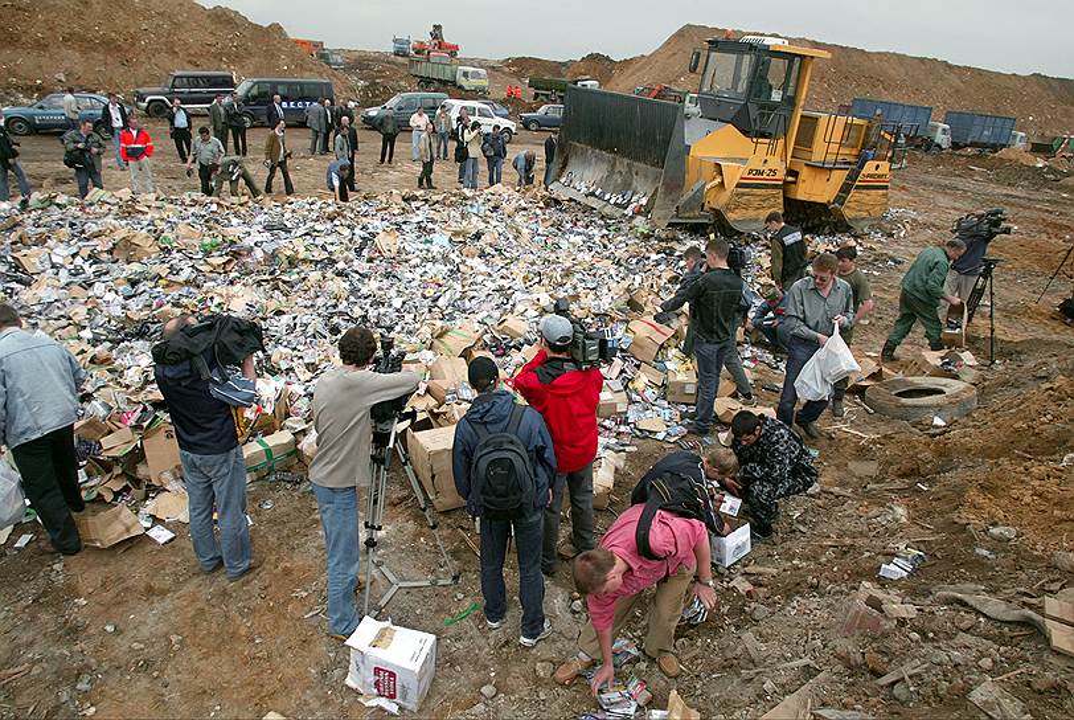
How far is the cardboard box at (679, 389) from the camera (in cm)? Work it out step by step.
Edges: (681, 372), (681, 404)
Real span ~ 30.6 cm
Span in the image = 404 - 372 = 32 px
Focal length ~ 650 px
Depth = focal length * real span / span in the image = 650 * 30.6 / 32 = 621.6 cm
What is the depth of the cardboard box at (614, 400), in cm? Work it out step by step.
Edges: (607, 385), (607, 419)
Real span ~ 30.2 cm
Span in the image = 419 - 385 = 34 px
Depth = focal length * real span / span in the image = 650 * 30.2 / 34 = 577.4 cm
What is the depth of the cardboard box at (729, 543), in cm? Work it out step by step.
Edges: (711, 556), (751, 540)
Real span ~ 26.6 cm
Span in the image = sqrt((751 - 711)**2 + (556 - 540)**2) = 43 px
Depth = focal length * real span / span in the image = 650 * 26.6 / 43 = 402.1 cm
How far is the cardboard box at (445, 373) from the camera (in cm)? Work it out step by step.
Edges: (428, 372), (467, 372)
Real span ~ 34.9 cm
Span in the image = 467 - 428 = 39 px
Depth = focal length * real span / span in the image = 650 * 34.9 / 39 = 581.7 cm
